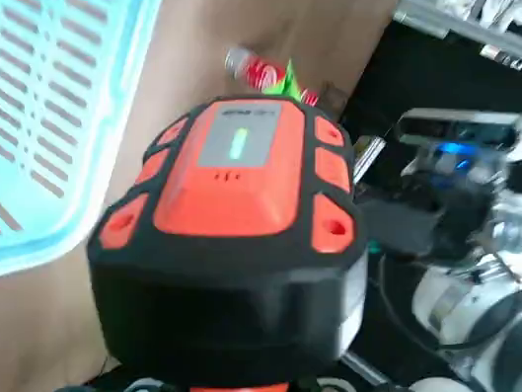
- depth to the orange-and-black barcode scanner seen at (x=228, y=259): 7.2 cm
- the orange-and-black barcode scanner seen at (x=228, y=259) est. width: 5.7 cm
